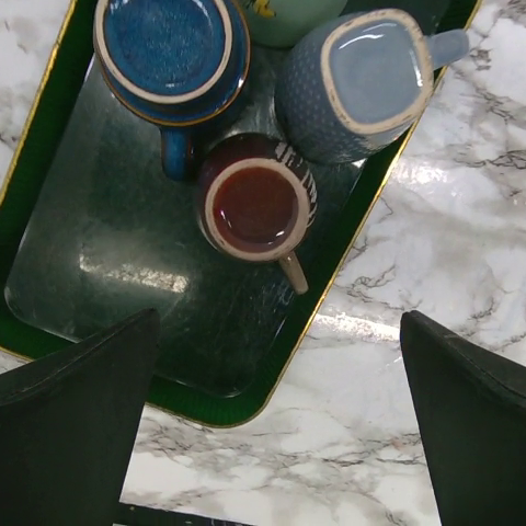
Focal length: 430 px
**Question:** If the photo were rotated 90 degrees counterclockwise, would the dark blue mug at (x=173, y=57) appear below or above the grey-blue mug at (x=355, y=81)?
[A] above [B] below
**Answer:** B

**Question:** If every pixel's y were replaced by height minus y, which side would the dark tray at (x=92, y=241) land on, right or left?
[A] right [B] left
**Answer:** B

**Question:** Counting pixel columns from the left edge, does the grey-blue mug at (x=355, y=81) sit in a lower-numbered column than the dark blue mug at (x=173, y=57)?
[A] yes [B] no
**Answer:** B

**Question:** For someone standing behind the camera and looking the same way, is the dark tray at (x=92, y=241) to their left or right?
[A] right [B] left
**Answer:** B

